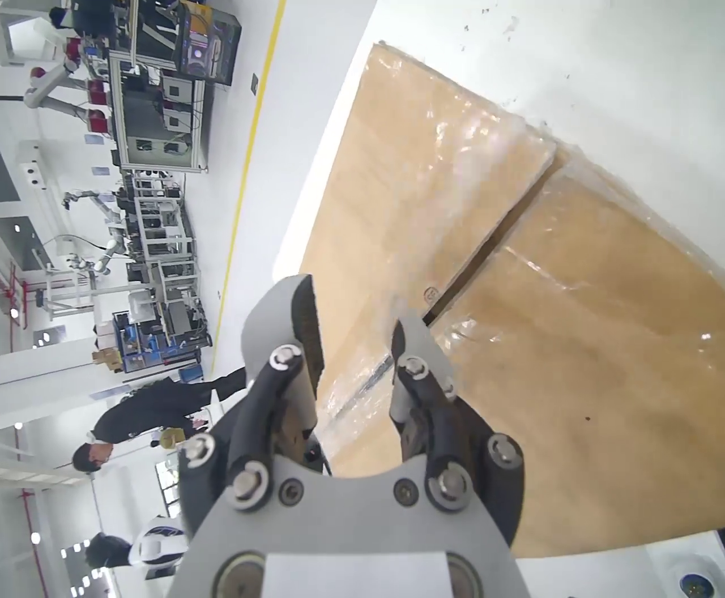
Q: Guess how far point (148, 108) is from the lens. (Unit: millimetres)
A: About 2612 mm.
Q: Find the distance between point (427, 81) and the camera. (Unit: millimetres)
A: About 116 mm.
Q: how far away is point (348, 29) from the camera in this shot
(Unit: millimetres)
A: About 1160 mm.
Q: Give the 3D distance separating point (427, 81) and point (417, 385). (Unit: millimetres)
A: About 129 mm.
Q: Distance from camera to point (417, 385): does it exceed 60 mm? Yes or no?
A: Yes.
